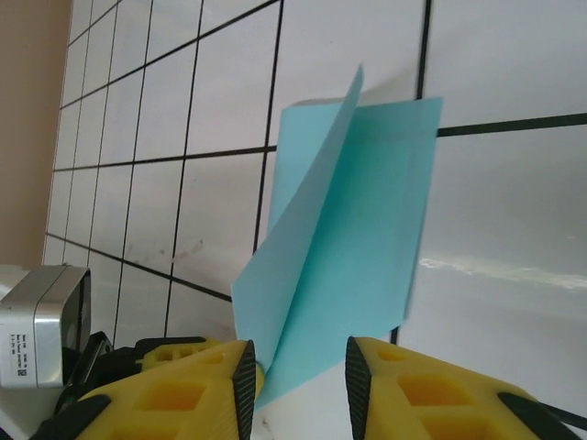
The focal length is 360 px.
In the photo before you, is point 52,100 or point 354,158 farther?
point 52,100

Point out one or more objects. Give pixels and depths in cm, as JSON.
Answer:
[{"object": "paper", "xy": [353, 229], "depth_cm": 18.2}]

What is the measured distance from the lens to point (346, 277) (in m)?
0.182

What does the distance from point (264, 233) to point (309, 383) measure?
9.0 centimetres

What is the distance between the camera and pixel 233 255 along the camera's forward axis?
0.805 ft

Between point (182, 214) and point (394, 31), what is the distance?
0.203 metres

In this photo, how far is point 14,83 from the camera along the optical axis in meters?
0.569

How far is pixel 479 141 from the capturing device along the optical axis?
0.145 metres

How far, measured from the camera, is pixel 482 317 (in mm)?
139

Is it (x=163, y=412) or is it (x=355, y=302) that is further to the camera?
(x=355, y=302)

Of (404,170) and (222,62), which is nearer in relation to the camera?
(404,170)

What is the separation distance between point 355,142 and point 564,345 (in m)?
0.120

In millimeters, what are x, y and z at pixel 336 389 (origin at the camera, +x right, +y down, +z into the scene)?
(22, 83, 181)

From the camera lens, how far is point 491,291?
137mm

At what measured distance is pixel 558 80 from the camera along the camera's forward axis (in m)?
0.128

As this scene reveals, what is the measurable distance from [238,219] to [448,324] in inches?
5.77

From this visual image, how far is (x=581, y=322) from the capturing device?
118 mm

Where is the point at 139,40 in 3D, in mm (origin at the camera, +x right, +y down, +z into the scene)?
(-164, -196, 384)
